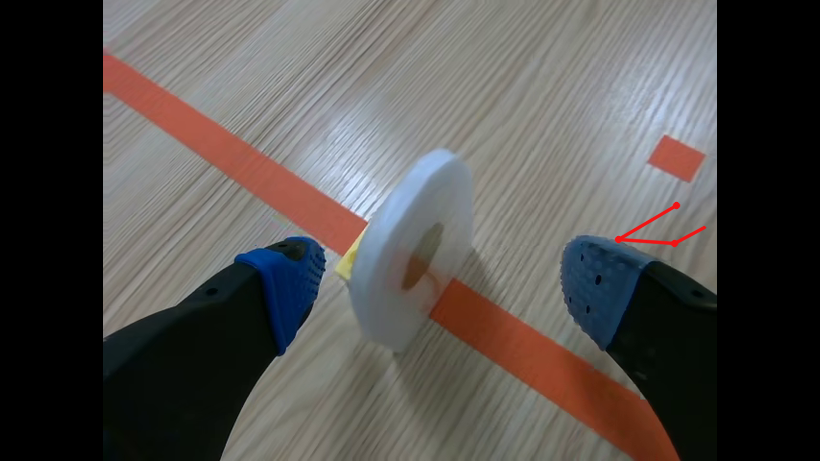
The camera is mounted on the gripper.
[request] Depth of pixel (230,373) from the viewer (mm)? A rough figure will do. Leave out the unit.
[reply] 83
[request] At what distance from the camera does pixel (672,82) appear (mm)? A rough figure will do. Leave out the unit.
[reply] 186
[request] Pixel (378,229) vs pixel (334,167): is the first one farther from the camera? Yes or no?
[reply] No
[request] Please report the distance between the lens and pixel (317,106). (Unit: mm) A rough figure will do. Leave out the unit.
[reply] 205
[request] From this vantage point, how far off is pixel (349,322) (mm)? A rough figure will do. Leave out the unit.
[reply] 162
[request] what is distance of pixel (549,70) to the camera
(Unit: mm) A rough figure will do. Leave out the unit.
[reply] 197
